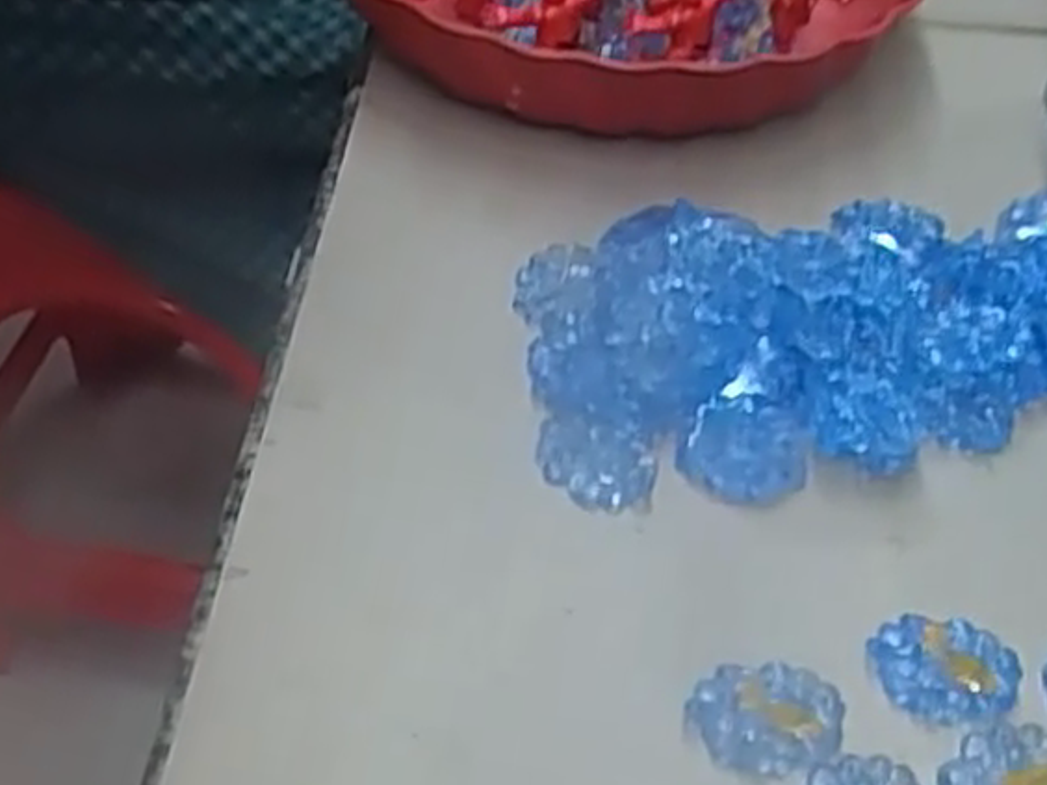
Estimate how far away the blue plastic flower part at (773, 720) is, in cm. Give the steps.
Edge pixels: (684, 717), (843, 717)
Real span ≈ 3.9 cm
Apparent span = 843 − 684 = 159 px
Focal length ≈ 1390 px
Distance from the camera = focal length × real span ÷ apparent span = 1390 × 3.9 ÷ 159 = 34.1 cm
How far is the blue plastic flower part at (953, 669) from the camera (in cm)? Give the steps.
Edge pixels: (869, 667), (1020, 667)
Real span ≈ 3.9 cm
Apparent span = 1020 − 869 = 151 px
Distance from the camera = focal length × real span ÷ apparent span = 1390 × 3.9 ÷ 151 = 35.9 cm
